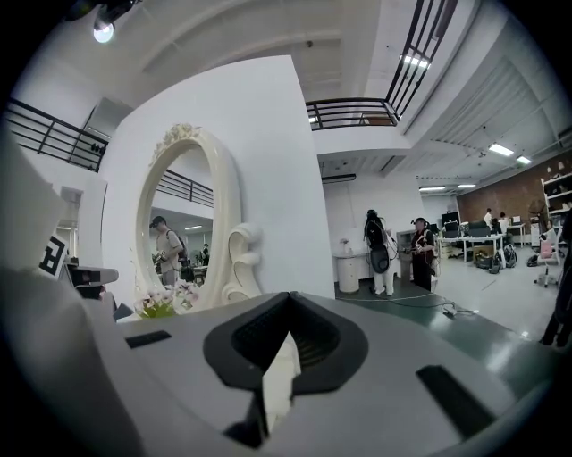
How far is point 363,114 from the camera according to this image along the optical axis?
6.444 ft

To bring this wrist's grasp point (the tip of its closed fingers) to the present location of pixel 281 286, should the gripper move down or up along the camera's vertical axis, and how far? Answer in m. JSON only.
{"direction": "down", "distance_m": 0.083}

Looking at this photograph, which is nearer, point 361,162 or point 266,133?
point 266,133

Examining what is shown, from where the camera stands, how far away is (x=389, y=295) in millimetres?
1928

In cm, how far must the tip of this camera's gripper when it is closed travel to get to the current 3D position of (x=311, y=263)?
19.2

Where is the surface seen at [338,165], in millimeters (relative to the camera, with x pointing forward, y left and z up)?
(2579, -1035, 1288)

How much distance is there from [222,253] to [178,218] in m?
0.286

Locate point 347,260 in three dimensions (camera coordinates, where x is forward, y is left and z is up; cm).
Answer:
(251.4, -116.0, -64.9)

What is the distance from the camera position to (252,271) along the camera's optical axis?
290mm

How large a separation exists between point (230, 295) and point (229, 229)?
0.474 feet

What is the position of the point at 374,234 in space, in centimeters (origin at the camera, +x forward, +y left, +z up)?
(227.4, -159.0, -12.9)

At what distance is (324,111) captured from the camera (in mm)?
2009

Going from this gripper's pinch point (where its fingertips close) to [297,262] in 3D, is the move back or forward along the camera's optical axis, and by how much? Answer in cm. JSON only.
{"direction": "forward", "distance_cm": 18.6}

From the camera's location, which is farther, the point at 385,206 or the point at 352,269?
the point at 385,206

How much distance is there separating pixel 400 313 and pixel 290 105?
95.10 inches

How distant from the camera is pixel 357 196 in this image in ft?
9.608

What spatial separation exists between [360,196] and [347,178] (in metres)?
0.755

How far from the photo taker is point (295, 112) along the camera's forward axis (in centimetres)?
33.0

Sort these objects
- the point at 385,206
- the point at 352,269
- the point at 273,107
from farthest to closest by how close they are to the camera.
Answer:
1. the point at 385,206
2. the point at 352,269
3. the point at 273,107

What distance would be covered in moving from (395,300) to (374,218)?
1.503 m

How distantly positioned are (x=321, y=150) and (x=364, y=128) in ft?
2.940

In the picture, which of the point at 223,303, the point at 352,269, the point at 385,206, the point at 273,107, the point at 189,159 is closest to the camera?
the point at 223,303

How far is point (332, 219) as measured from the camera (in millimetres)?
2980

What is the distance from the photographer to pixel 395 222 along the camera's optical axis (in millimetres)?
2721

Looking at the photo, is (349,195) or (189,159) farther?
(349,195)

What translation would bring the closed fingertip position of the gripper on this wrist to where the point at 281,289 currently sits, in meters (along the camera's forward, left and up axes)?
(0.185, 0.010, -0.089)

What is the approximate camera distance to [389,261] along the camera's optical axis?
2094 millimetres
